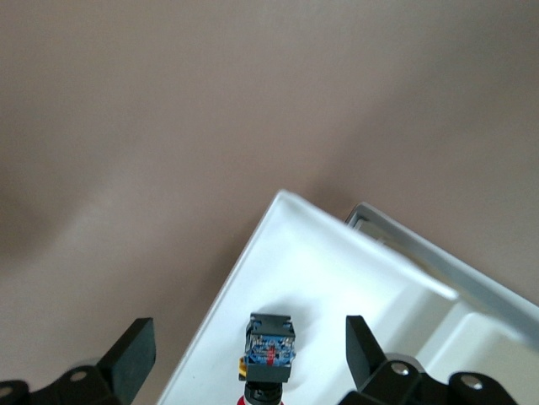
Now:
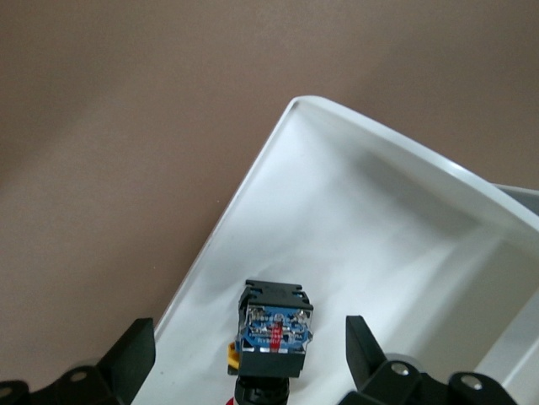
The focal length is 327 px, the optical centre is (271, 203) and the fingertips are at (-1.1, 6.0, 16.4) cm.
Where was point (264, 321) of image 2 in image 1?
[262, 345]
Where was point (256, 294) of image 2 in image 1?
[257, 326]
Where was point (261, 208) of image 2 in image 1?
[260, 266]
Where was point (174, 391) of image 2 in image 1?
[203, 390]
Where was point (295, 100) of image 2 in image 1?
[280, 194]
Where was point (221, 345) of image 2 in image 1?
[235, 358]
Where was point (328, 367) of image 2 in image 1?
[313, 373]
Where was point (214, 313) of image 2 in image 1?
[229, 336]
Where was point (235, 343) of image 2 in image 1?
[243, 358]
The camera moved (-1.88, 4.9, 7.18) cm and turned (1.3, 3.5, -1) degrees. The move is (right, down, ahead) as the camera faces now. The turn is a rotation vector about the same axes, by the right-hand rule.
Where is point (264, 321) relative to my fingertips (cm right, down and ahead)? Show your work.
In image 1: (262, 345)
Lens distortion: small
Without the rotation = (262, 345) rotated by (-1.3, -3.5, 1) degrees = (239, 354)
Parallax in y = 354 - 321 = 33 px
Pixels from centre = 354 - 203 = 151 px
Depth = (focal length * move down - pixels from centre * move ahead) / parallax = (327 * 4.9 - 151 * 7.18) / 33 = (1602.3 - 1084.18) / 33 = 518.12 / 33 = 15.7 cm
Right of the camera = (x - centre x) * depth / focal length = (264 - 271) * 15.7 / 327 = -0.3 cm
Down from the camera = (y - centre y) * depth / focal length = (321 - 203) * 15.7 / 327 = 5.7 cm
Offset = (right, down, depth) - fingertips = (-0.3, 5.7, 15.7) - (-1.1, 6.0, 16.4) = (0.8, -0.3, -0.7) cm
If I closed now, would that point be between the fingertips? yes
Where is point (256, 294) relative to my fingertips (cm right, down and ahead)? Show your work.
In image 1: (257, 326)
Lens distortion: small
Without the rotation = (257, 326) rotated by (-1.3, -3.5, 1) degrees = (234, 335)
Parallax in y = 335 - 294 = 41 px
Pixels from centre = 335 - 203 = 132 px
Depth = (focal length * move down - pixels from centre * move ahead) / parallax = (327 * 4.9 - 132 * 7.18) / 41 = (1602.3 - 947.76) / 41 = 654.54 / 41 = 16.0 cm
Right of the camera = (x - centre x) * depth / focal length = (256 - 271) * 16.0 / 327 = -0.7 cm
Down from the camera = (y - centre y) * depth / focal length = (294 - 203) * 16.0 / 327 = 4.5 cm
Offset = (right, down, depth) - fingertips = (-0.7, 4.5, 16.0) - (-1.1, 6.0, 16.4) = (0.4, -1.5, -0.4) cm
If I closed now, would that point be between the fingertips? maybe
